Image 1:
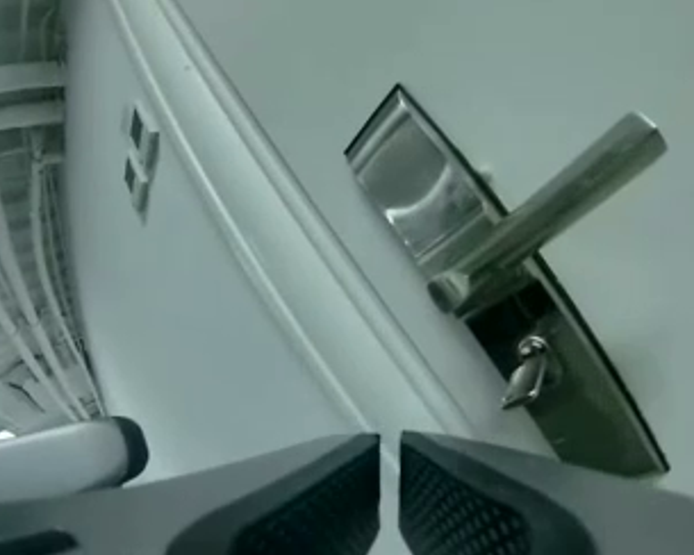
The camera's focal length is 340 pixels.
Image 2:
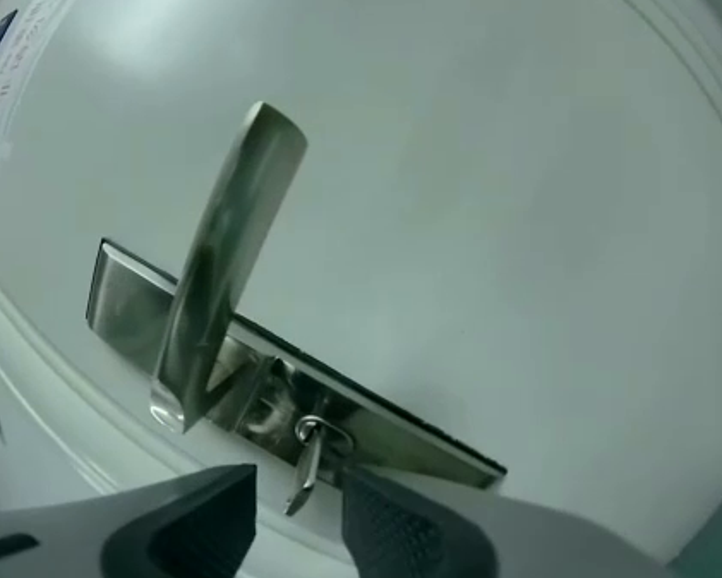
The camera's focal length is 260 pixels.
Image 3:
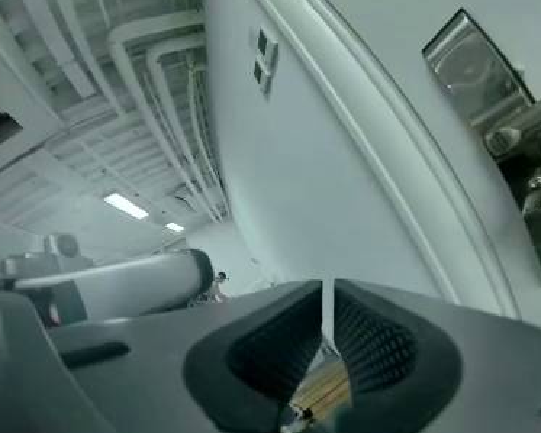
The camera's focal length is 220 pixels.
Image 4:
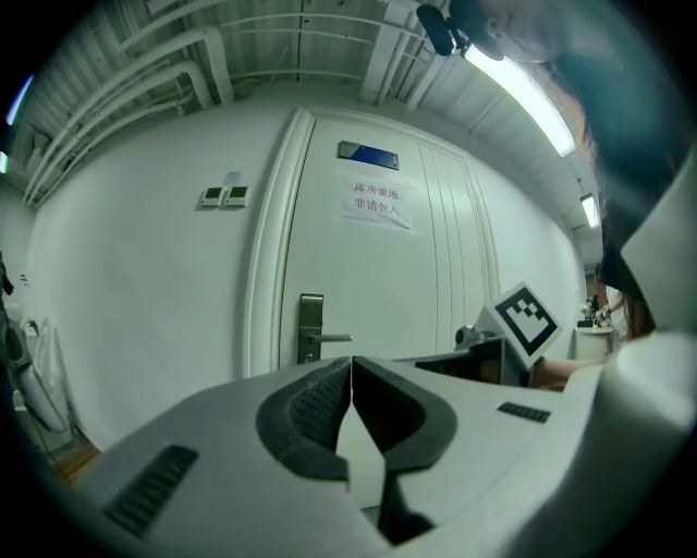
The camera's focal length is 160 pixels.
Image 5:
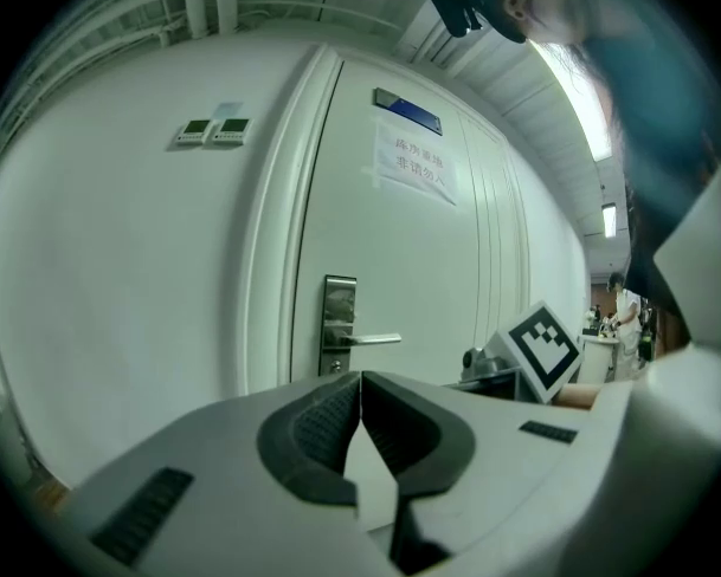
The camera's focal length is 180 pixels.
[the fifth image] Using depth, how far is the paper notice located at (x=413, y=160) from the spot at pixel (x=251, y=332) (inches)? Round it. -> approximately 24 in
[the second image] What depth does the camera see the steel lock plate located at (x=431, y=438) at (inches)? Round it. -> approximately 5 in
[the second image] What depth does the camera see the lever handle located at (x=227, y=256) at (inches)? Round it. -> approximately 3 in
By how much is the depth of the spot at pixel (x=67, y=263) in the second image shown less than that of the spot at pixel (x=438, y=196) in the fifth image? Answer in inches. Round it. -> 14 in
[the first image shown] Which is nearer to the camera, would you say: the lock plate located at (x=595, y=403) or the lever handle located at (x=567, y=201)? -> the lever handle
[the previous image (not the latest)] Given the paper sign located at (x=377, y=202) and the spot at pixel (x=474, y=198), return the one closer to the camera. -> the paper sign located at (x=377, y=202)
